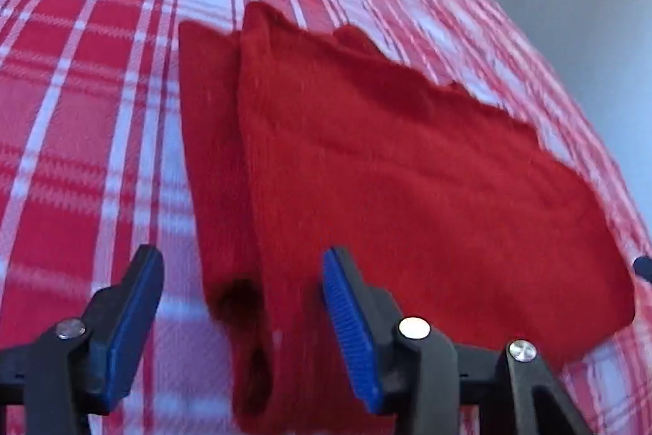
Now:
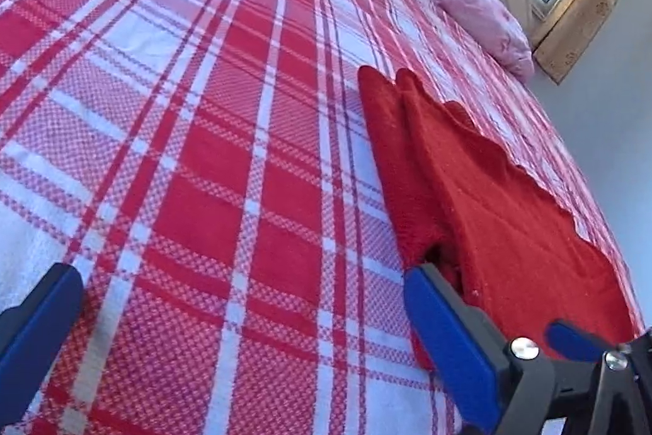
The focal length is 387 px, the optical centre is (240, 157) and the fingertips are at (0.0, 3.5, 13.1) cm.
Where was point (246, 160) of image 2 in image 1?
[1, 206]
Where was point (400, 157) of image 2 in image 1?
[211, 141]
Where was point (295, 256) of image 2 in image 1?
[49, 322]
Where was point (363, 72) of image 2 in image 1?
[182, 28]
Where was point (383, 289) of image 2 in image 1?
[187, 337]
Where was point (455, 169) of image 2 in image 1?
[324, 120]
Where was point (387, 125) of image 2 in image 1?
[200, 97]
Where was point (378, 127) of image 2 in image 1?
[189, 102]
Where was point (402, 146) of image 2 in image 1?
[219, 122]
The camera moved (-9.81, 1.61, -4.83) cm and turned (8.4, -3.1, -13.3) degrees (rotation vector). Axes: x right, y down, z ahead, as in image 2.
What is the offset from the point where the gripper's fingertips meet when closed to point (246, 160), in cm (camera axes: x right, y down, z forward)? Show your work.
In image 1: (1, 206)
Lens distortion: too large to triangulate
Depth by eye ≈ 18.6 cm
Right of the camera = (x − centre x) × depth / focal length = (246 − 240) × 18.6 / 387 = 0.3 cm
Down from the camera = (y − centre y) × depth / focal length = (160 − 157) × 18.6 / 387 = 0.1 cm
From the fingertips = (right, down, depth) − fingertips = (0.3, 0.1, 18.6) − (0.0, 3.5, 13.1) = (0.3, -3.4, 5.5) cm
Would the fingertips close on that exact spot? no
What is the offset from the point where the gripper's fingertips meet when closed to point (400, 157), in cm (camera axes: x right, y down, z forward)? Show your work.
In image 1: (211, 141)
Lens distortion: small
With the camera's turn undone = (211, 141) rotated by (-8.4, 3.1, 13.3) degrees = (230, 194)
Parallax in x = 230 − 400 = -170 px
Pixels from centre = 230 − 240 = -10 px
Depth = (focal length × move right − pixels from centre × move ahead) / parallax = (387 × (-9.81) − (-10) × (-4.83)) / (-170) = (-3796.47 − 48.3) / (-170) = -3844.77 / (-170) = 22.6 cm
Right of the camera ≈ 9.9 cm
Down from the camera ≈ 0.0 cm
From the fingertips = (right, down, depth) − fingertips = (9.9, 0.0, 22.6) − (0.0, 3.5, 13.1) = (9.9, -3.5, 9.5) cm
Would the fingertips close on that exact spot? no
